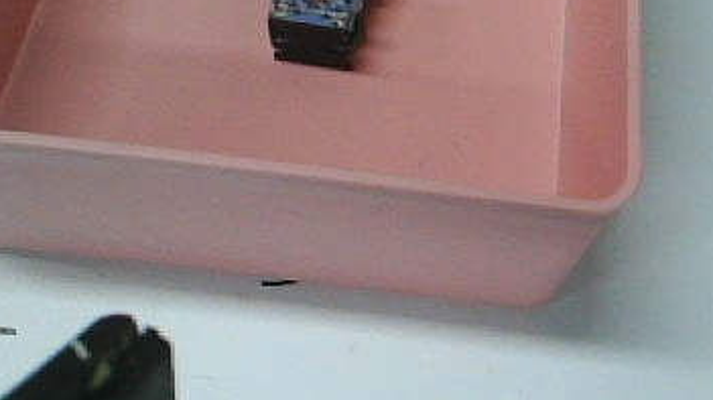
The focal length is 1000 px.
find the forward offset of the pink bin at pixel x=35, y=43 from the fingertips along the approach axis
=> Close to 290 millimeters.
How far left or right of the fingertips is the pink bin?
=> For the pink bin: 164 millimeters to the left.
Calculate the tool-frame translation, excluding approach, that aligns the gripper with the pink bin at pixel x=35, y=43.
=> Move the gripper 164 millimeters to the left and 48 millimeters down.
